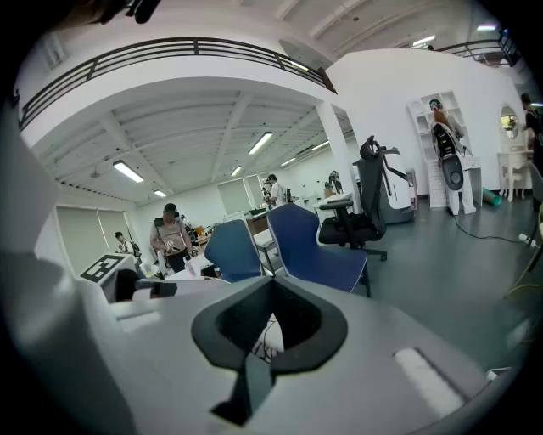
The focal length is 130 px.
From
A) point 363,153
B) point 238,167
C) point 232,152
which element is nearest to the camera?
point 363,153

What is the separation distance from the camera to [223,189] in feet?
17.959

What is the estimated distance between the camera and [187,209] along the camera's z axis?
4791 millimetres

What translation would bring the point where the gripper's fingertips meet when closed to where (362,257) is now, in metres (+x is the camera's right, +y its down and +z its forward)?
(0.533, 0.199, 0.550)

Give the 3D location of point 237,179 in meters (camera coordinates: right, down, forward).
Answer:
(-1.741, -1.635, 5.760)

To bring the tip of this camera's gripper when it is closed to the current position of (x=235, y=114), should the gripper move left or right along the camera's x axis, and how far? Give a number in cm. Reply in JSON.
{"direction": "left", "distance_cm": 66.7}

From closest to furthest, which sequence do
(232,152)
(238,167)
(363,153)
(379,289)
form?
(379,289), (363,153), (232,152), (238,167)

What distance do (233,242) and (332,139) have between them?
2.450 meters

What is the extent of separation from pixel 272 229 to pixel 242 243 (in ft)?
0.883

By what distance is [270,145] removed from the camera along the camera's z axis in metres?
4.294

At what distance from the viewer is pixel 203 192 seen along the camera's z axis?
5117mm

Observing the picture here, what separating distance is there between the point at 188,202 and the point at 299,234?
5524 mm

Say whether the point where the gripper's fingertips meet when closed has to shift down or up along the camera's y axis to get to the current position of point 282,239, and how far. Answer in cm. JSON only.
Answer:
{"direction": "down", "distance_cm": 8.9}

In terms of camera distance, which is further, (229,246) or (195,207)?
(195,207)

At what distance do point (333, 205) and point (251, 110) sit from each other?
243.5 centimetres

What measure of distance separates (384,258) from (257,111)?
3.085 metres

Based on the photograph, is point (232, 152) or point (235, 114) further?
point (232, 152)

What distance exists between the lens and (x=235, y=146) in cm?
343.3

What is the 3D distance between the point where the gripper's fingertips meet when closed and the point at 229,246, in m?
0.843

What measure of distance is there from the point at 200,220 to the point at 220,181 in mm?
1933

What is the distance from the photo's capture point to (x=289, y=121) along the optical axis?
2.886 meters

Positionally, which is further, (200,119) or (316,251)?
(200,119)

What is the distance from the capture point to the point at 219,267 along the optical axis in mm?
911

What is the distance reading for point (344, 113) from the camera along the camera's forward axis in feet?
8.121

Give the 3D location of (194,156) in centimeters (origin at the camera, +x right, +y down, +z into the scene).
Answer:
(-220.1, -160.0, 304.0)

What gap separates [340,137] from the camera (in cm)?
200.6

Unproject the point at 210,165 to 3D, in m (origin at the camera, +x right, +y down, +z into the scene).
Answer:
(-2.248, -1.748, 4.110)
